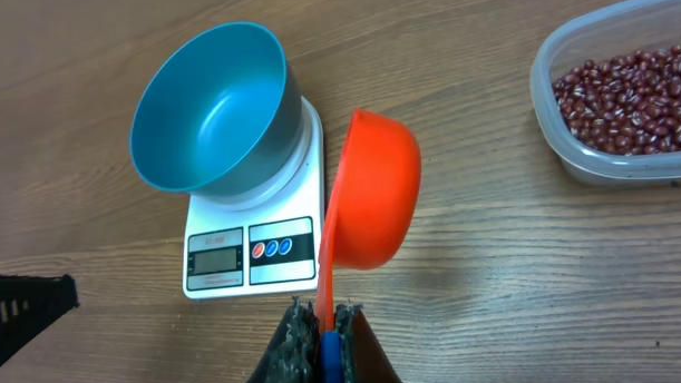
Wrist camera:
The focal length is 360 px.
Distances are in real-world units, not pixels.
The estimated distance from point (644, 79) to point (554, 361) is 8in.
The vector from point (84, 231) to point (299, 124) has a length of 14in.
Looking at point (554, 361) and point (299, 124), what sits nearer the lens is point (554, 361).
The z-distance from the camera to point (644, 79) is 10in.
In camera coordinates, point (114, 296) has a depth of 16in.
